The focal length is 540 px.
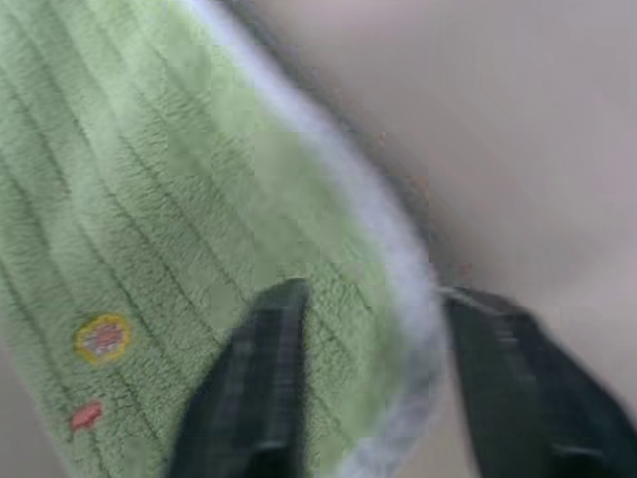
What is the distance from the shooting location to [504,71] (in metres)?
0.17

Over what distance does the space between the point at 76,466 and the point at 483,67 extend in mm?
169

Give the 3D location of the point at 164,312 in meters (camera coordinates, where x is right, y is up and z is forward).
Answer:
(-0.043, -0.020, 0.151)

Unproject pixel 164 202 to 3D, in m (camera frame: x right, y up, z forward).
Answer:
(-0.045, 0.011, 0.161)

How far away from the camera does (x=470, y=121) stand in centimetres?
16.8

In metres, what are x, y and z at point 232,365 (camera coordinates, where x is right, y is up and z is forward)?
(-0.011, -0.017, 0.072)

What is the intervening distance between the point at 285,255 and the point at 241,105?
0.166ft

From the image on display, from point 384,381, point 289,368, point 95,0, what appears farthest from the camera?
point 95,0

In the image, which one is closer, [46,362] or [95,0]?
[46,362]

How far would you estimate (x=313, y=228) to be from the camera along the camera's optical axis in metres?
0.15

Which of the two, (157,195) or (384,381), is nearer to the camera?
(384,381)

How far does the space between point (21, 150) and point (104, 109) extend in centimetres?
2.9

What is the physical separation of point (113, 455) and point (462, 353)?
0.10 metres

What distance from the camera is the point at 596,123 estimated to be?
0.17m

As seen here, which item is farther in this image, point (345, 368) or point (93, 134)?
point (93, 134)

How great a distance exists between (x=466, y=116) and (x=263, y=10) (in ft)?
0.26

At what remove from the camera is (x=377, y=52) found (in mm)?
179

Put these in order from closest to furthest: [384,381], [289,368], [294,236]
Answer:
[289,368], [384,381], [294,236]

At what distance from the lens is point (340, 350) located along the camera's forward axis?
119 mm

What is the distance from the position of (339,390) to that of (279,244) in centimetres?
4.7

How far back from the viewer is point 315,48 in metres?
0.18

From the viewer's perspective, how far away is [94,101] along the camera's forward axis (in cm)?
17.8

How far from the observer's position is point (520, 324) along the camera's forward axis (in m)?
0.08
